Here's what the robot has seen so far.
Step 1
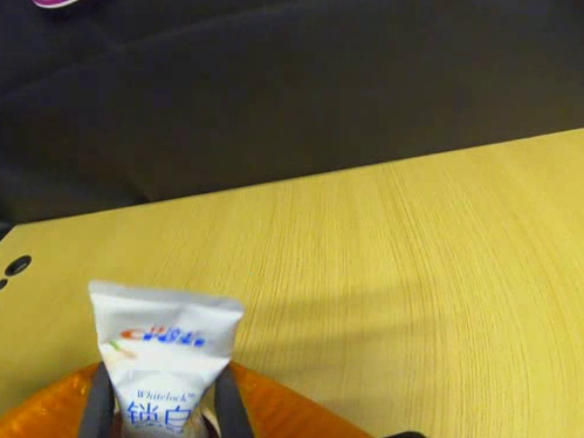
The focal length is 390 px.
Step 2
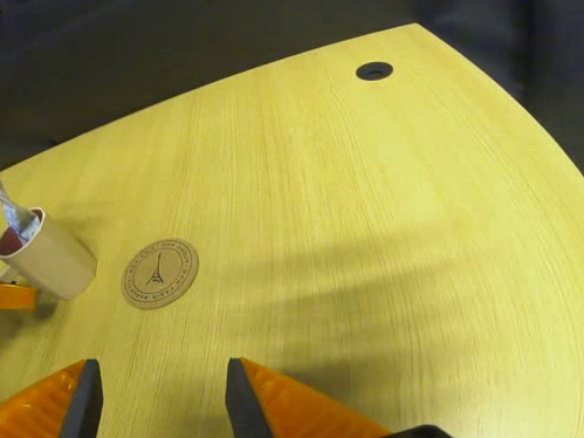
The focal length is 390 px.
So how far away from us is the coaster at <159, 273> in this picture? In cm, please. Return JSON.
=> {"value_cm": 34.1}
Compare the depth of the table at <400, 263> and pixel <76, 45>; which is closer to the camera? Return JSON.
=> {"value": "table at <400, 263>"}
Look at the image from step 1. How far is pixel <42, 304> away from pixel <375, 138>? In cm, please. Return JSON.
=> {"value_cm": 46.7}
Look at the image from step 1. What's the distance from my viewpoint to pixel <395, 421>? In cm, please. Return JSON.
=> {"value_cm": 19.9}
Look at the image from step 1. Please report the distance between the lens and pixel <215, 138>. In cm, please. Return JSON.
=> {"value_cm": 41.7}
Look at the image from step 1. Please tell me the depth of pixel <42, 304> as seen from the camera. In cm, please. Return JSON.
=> {"value_cm": 38.2}
